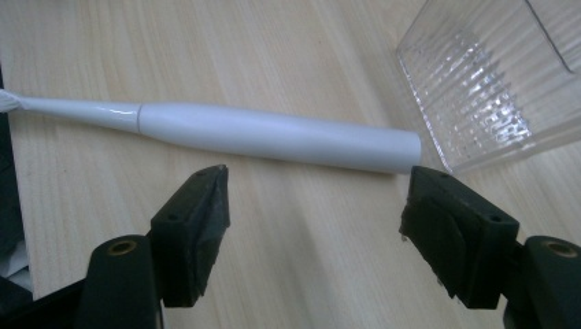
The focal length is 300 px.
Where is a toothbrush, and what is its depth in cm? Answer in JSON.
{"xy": [252, 133], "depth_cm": 15.2}
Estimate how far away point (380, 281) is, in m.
0.161
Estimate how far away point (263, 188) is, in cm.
16.6
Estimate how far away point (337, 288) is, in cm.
15.6
